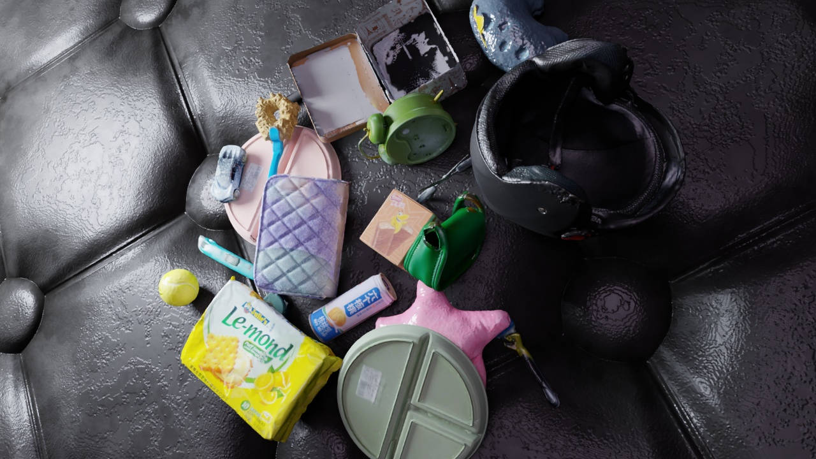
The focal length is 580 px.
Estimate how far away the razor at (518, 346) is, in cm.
83.9
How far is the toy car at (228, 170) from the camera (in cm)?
102.8
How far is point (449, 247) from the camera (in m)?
0.820
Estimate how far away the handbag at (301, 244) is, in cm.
94.1
